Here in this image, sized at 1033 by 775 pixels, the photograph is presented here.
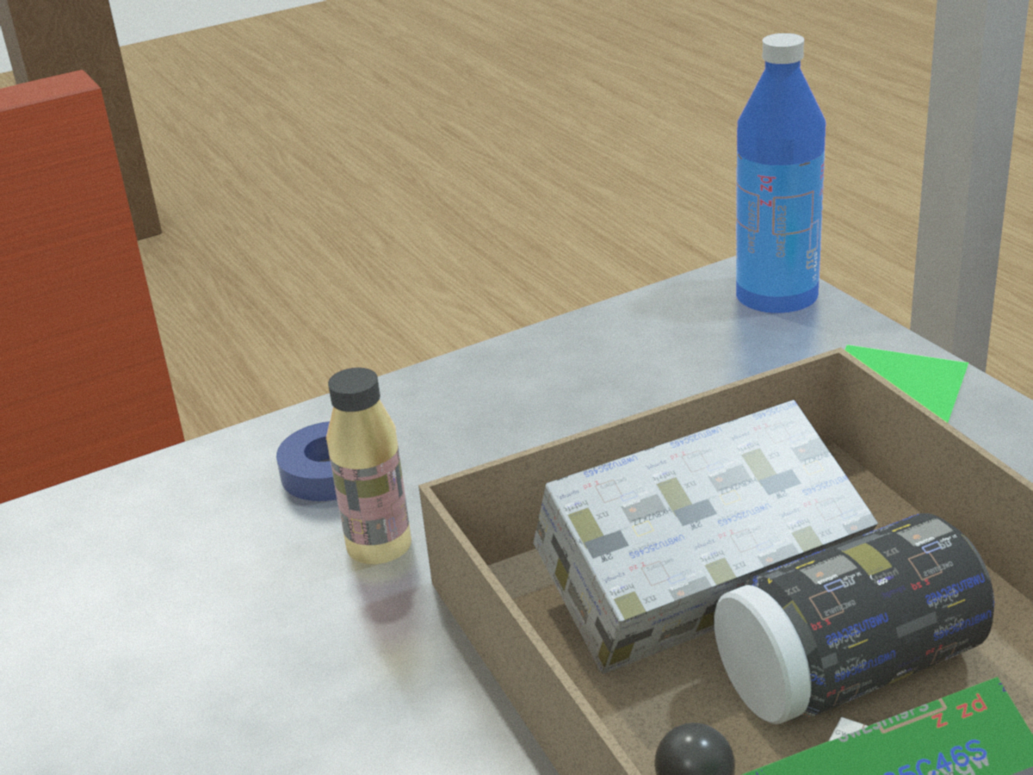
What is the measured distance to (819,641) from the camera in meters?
0.70

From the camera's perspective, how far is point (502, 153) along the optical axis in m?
3.85

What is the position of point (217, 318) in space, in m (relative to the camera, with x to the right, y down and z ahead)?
(-0.671, -0.155, 3.153)

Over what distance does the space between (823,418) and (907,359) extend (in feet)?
0.46

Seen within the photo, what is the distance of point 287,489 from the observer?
96.1 cm

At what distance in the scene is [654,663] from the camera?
789mm

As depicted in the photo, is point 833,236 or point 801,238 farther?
point 833,236

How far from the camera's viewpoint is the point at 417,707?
0.78 metres

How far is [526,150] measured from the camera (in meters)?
3.85

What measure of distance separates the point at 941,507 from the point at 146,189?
9.616 feet

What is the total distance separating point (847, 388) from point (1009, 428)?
5.09 inches

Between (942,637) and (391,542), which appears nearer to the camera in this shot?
(942,637)

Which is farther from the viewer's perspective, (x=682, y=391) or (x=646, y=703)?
(x=682, y=391)

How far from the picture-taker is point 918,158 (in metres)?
3.61

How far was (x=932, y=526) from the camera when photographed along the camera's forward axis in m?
0.75

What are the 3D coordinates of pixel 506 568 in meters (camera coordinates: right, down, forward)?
(-0.006, 0.112, 0.870)

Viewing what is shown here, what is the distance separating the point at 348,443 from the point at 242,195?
9.860ft

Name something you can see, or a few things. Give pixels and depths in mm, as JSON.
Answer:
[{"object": "bottle", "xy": [367, 469], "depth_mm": 850}]
